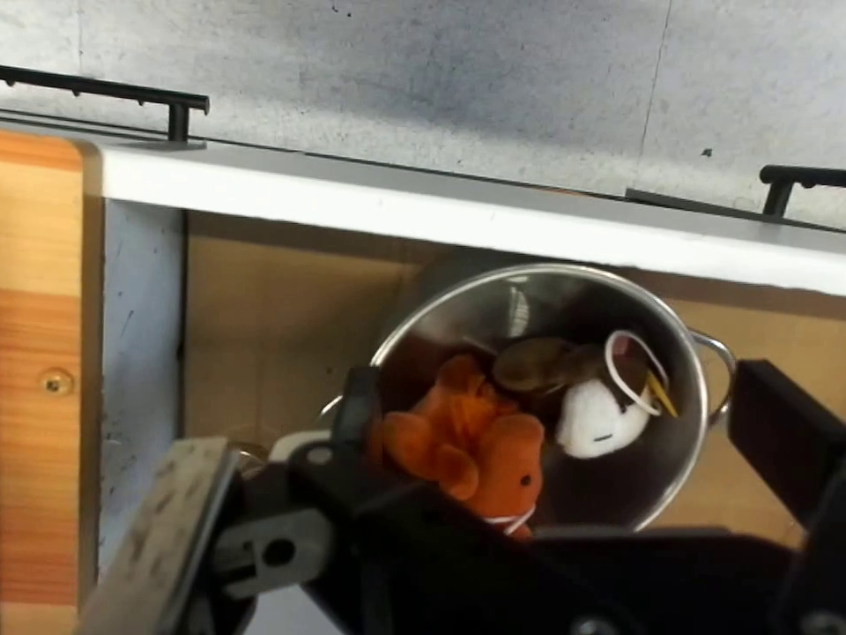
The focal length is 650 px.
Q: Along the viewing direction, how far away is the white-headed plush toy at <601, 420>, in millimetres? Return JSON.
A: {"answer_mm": 237}
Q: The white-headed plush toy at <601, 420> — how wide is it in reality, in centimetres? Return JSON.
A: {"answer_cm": 3.0}
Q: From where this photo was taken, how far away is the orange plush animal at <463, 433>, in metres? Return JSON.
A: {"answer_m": 0.238}
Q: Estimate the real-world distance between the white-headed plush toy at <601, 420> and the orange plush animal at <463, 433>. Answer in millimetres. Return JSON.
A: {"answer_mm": 51}
